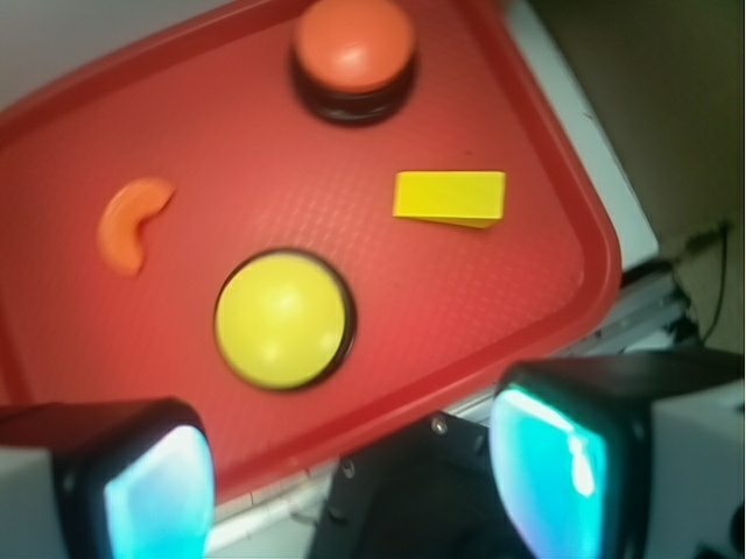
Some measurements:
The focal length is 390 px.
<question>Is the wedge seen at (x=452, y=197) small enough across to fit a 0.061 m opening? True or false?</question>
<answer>true</answer>
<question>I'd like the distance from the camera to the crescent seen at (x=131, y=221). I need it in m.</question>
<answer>0.24 m</answer>
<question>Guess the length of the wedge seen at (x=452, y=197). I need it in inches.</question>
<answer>3 in</answer>
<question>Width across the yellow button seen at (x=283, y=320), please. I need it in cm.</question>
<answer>8 cm</answer>
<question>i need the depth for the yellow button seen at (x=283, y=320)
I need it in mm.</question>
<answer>211 mm</answer>
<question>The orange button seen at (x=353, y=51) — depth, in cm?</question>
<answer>23 cm</answer>
